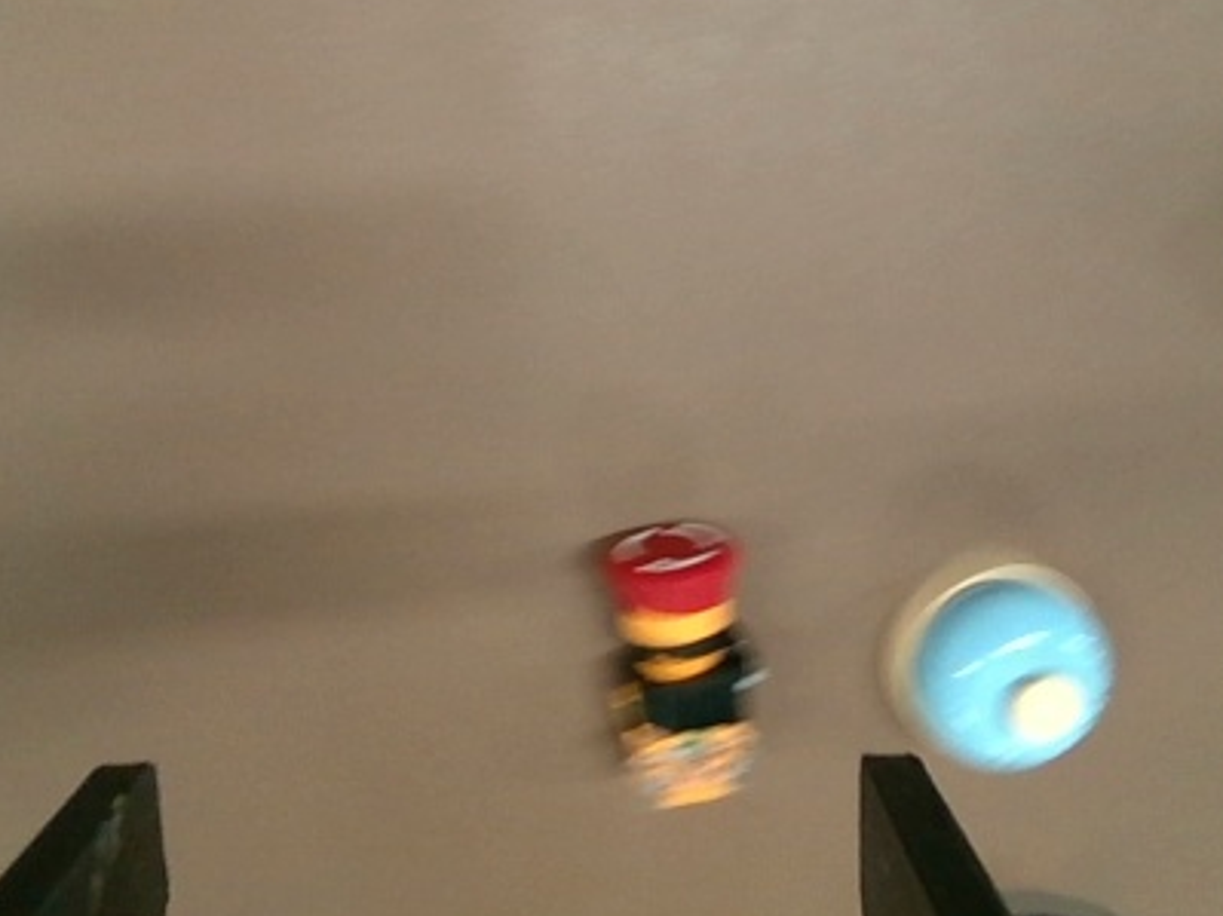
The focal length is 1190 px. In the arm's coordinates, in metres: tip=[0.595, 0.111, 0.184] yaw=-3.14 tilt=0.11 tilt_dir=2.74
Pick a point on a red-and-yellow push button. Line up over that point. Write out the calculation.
Red-and-yellow push button: pixel (678, 706)
Going straight down, the gripper lands at: (477, 451)
Error right in the picture ≈ 0.055 m
Error up in the picture ≈ -0.072 m
Picture right, in the arm's axes = (cos(yaw), sin(yaw)) = (cos(-3.14), sin(-3.14)) = (-1.000, -0.002)
Picture up, in the arm's axes = (-sin(yaw), cos(yaw)) = (0.002, -1.000)
Move = error right * picture right + error up * picture up = 0.055 * (-1.000, -0.002) + (-0.072) * (0.002, -1.000) = (-0.055, 0.072) m
Target = tip + move = (0.595, 0.111) + (-0.055, 0.072) = (0.540, 0.183) m
Distance to move = sqrt((-0.055)^2 + 0.072^2) = 0.091 m
Already lined up (within 0.02 m)? 0.091 >= 0.02, so no
